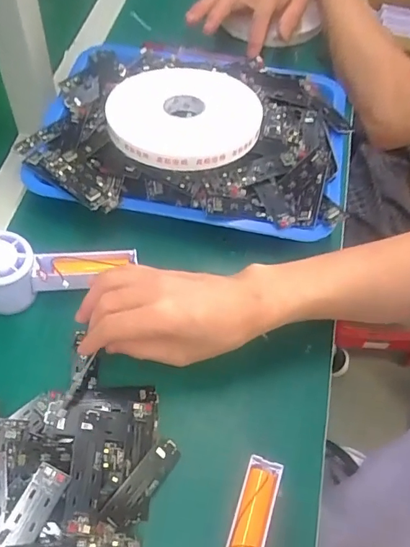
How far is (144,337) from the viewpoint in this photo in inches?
13.63

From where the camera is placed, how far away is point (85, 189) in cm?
46.3

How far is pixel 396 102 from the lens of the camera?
60.3cm

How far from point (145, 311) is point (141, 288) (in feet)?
0.094

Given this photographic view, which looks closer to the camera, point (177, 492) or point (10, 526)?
point (10, 526)

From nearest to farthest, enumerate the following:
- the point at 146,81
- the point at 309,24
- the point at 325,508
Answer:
1. the point at 325,508
2. the point at 146,81
3. the point at 309,24

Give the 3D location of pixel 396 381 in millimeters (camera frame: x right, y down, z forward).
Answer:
(459, 269, 1126)

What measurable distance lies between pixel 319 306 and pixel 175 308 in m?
0.127

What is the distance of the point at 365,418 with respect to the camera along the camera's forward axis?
115.0 cm

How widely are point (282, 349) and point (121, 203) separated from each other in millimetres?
212

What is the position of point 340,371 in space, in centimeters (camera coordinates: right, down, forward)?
(32.7, 24.9, 113.3)

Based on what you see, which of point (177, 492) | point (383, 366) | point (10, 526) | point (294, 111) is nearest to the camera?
point (10, 526)

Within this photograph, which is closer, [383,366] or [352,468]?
[352,468]

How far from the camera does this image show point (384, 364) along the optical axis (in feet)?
3.666

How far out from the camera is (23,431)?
33.2 cm

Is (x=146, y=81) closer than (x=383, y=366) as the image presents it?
Yes

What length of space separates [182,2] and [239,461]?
3.038 ft

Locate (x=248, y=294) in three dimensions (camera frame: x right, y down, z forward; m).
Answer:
(0.033, 0.020, 0.371)

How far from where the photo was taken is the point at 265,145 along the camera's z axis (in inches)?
19.72

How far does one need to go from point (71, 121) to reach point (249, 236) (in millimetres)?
232

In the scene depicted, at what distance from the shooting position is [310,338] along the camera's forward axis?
431mm

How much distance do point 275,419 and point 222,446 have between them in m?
0.057

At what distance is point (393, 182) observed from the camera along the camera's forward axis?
0.847m
